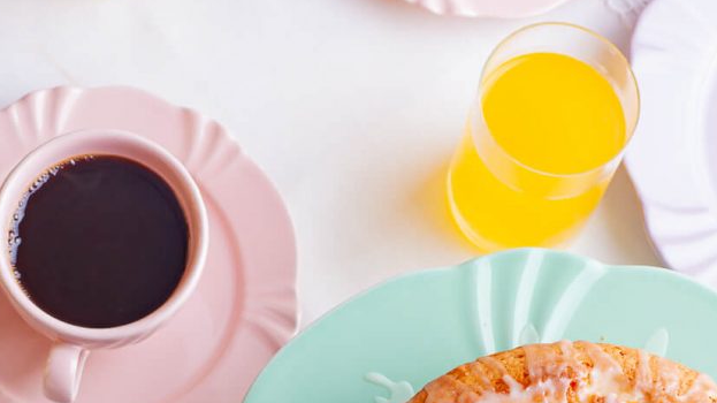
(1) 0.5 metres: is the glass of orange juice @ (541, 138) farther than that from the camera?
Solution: Yes.
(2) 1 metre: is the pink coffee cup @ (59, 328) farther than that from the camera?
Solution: No.
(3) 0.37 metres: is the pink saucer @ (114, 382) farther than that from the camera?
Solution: Yes.
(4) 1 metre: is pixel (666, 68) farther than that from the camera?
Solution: No.
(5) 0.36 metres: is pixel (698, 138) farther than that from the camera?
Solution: Yes.
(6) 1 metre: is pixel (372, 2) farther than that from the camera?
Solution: No.
